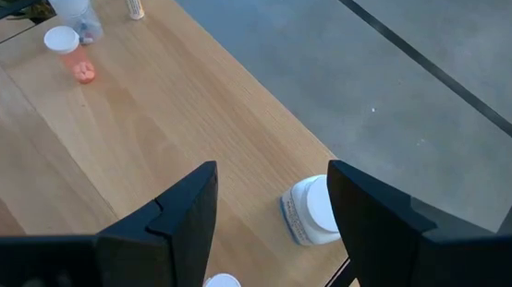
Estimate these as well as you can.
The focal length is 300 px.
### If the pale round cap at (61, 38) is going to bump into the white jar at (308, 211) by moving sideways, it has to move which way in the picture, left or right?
right

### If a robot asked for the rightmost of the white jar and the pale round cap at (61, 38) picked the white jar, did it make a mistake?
no

